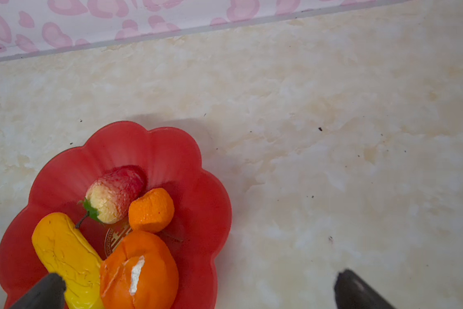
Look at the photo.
If the gripper swept sideways toward the small orange at pixel (x=139, y=278), which of its sides, left or right, would the gripper reach first, as seen from the camera?
=> Right
In the camera image, with column numbers increasing leftward, does the strawberry at pixel (x=118, y=187) have a smaller or larger column number than the gripper?
=> Larger
Reading the image line by line, starting at the top like a page of text, which of the strawberry at pixel (x=118, y=187) or the small orange at pixel (x=139, y=278) comes later?
=> The small orange
